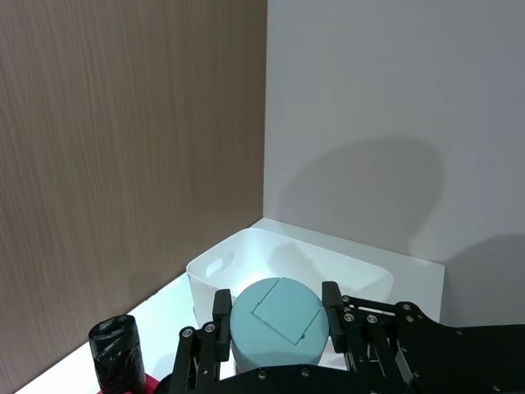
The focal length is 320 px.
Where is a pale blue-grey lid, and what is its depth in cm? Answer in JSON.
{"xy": [277, 318], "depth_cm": 16.5}
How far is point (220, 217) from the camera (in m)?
0.785
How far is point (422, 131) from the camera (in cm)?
67.4
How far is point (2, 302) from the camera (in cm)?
40.7
